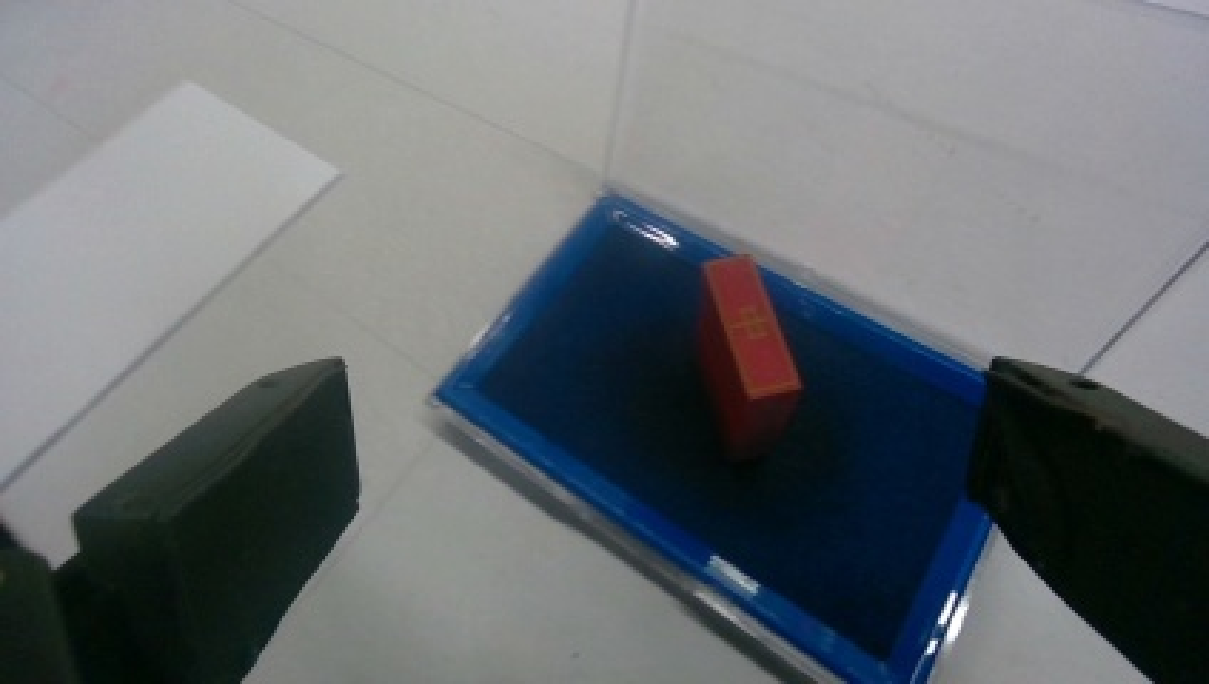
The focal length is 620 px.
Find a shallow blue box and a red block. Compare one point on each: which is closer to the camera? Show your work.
Shallow blue box: at (819, 540), depth ~ 14.3 cm
Red block: at (754, 383), depth ~ 11.9 cm
Compare the depths: 11.9 < 14.3
Closer: red block
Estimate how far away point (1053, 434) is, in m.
0.075
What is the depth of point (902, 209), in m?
0.200
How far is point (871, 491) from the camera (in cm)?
14.7
